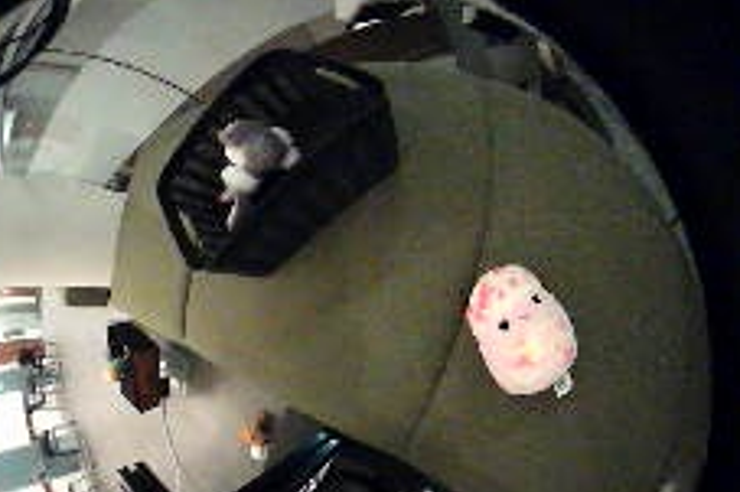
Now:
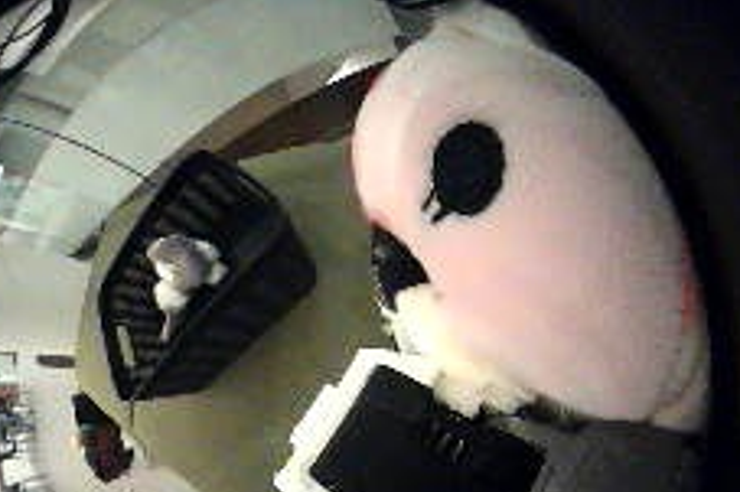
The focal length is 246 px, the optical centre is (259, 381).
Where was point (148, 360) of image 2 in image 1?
[212, 244]
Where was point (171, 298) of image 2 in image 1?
[241, 181]
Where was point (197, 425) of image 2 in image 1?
[265, 313]
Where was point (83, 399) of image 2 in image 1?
[122, 326]
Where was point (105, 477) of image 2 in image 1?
[144, 405]
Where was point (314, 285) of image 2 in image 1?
[399, 165]
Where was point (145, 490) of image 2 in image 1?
[181, 420]
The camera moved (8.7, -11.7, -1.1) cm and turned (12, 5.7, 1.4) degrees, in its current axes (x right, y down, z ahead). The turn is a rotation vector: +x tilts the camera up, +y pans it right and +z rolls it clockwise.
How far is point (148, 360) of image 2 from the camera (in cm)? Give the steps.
In image 1: (212, 244)
Lens distortion: too large to triangulate
Estimated depth ≈ 45.4 cm
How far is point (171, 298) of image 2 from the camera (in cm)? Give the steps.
In image 1: (241, 181)
Lens distortion: too large to triangulate
Estimated depth ≈ 42.2 cm
